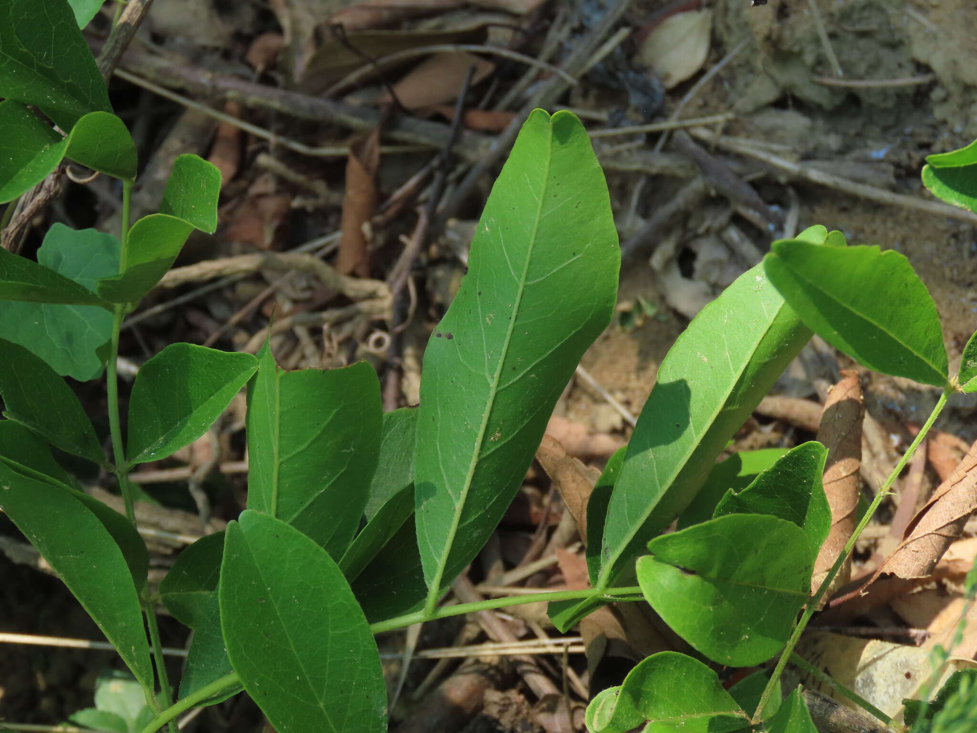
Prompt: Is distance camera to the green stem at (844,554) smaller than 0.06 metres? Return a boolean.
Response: False

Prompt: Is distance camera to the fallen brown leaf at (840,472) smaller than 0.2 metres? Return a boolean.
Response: True

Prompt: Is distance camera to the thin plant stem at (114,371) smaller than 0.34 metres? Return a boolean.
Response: True

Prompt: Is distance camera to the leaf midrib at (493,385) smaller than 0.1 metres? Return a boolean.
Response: False

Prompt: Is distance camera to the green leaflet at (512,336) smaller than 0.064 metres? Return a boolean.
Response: False

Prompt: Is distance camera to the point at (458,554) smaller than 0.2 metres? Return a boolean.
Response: True

